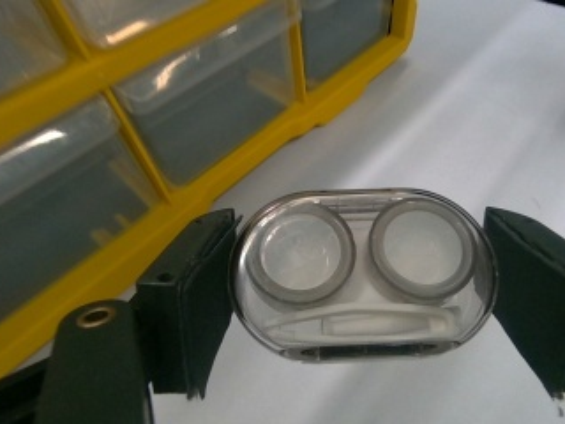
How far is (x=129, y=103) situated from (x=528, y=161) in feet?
0.846

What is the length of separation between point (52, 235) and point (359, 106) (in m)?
0.232

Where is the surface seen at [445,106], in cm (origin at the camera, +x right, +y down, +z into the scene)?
(13.4, -8.6, 30.2)

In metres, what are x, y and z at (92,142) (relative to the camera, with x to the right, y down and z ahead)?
(-0.082, -0.030, 0.174)

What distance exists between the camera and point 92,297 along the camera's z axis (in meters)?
0.216

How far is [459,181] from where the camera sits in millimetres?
256

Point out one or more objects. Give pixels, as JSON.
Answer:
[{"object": "clear case", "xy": [362, 272]}]

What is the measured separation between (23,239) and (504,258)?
0.657ft

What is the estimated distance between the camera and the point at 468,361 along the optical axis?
187 millimetres

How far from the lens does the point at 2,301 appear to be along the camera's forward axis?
0.650ft

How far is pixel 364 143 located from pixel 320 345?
0.232 meters

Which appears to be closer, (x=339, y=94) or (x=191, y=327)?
(x=191, y=327)

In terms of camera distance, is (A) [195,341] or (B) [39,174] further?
(B) [39,174]

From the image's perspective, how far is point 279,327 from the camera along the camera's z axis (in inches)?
3.03

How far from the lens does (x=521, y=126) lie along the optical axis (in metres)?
0.280

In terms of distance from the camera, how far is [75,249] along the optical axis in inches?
8.38

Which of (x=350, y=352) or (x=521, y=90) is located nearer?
(x=350, y=352)

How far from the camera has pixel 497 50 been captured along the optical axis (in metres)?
0.340
